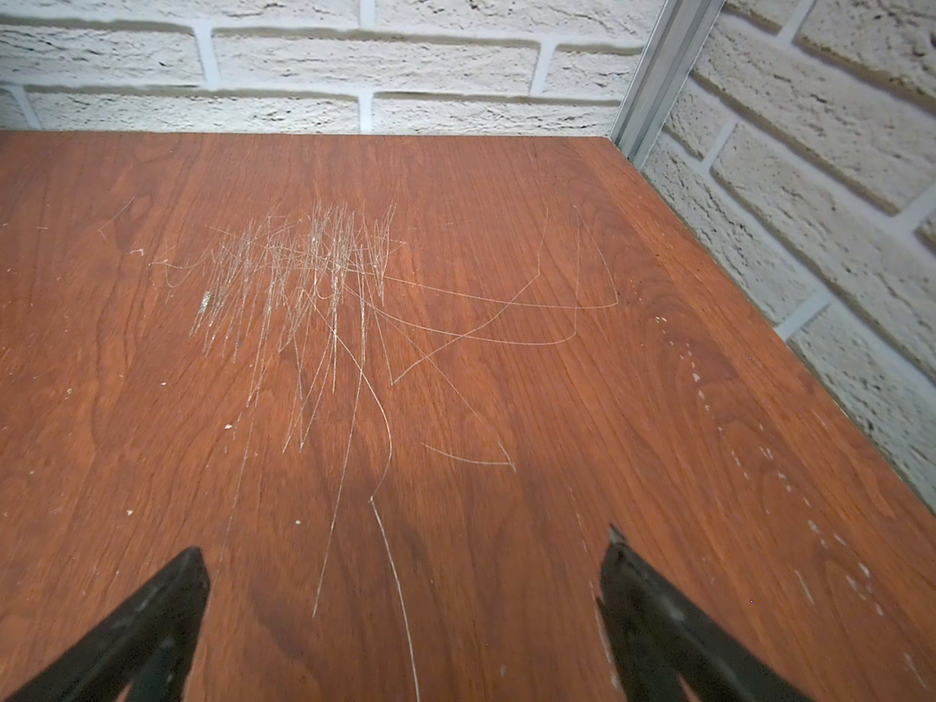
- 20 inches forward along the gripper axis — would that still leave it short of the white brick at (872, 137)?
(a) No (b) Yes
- (a) No
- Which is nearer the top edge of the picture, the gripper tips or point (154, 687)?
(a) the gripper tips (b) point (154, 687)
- (a) the gripper tips
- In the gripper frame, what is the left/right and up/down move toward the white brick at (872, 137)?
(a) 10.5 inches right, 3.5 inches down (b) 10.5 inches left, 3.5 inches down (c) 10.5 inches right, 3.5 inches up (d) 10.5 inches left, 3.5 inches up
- (c) 10.5 inches right, 3.5 inches up
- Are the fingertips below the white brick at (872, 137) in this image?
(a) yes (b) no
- (a) yes
